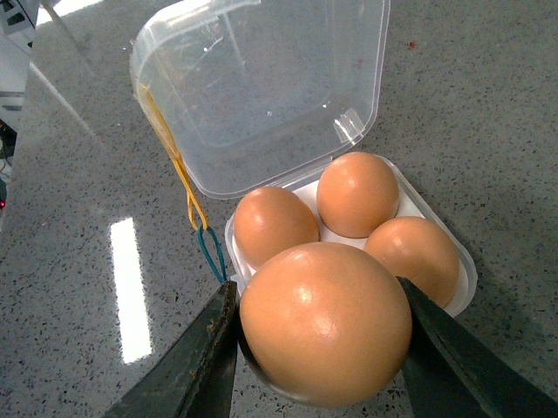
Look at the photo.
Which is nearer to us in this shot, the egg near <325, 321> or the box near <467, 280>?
the egg
